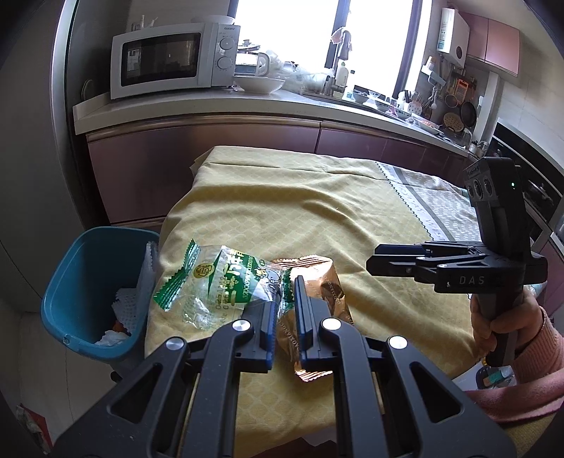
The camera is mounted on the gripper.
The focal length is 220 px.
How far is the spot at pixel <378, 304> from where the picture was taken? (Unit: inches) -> ~7.2 inches.
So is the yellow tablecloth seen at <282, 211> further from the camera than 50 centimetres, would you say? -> No.
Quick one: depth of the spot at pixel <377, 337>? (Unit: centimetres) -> ~15.9 centimetres.
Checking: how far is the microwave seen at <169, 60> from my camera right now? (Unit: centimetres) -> ~46.3 centimetres.
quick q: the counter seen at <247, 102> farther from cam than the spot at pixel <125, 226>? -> No.
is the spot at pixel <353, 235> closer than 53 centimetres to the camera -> Yes.
